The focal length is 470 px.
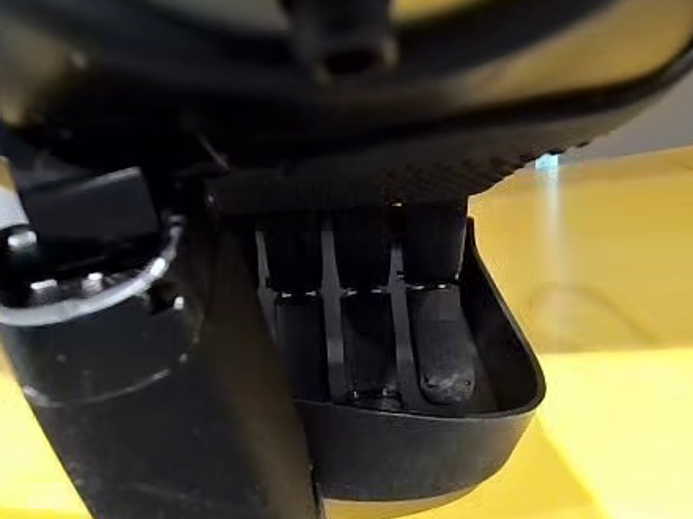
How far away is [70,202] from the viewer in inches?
2.12

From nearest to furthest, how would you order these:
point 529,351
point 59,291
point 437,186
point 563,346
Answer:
1. point 59,291
2. point 437,186
3. point 529,351
4. point 563,346

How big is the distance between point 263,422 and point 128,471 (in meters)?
0.02

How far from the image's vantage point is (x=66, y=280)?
5.4 centimetres

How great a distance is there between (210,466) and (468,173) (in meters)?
0.06

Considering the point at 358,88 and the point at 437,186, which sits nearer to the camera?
the point at 358,88

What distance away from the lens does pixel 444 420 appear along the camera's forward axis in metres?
0.10

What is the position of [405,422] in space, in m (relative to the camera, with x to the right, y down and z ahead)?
(0.012, 0.032, 0.091)

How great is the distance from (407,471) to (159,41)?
0.09 meters

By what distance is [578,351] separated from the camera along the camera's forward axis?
198mm

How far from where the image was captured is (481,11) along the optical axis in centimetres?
5.4

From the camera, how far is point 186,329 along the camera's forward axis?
50mm

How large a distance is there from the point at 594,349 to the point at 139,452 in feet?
0.63

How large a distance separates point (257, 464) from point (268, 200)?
0.04 m

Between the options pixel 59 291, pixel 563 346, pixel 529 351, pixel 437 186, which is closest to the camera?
pixel 59 291

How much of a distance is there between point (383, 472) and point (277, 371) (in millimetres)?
44

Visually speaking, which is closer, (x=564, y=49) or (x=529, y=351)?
(x=564, y=49)

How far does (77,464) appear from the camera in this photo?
0.180ft

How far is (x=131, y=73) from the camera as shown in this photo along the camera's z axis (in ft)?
0.17

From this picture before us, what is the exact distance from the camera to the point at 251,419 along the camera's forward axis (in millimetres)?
59

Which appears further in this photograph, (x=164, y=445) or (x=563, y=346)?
(x=563, y=346)

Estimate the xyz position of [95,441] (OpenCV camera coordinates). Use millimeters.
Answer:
(-30, 22, 53)

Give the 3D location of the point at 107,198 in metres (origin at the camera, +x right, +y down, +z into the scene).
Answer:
(-0.028, -0.007, 0.054)
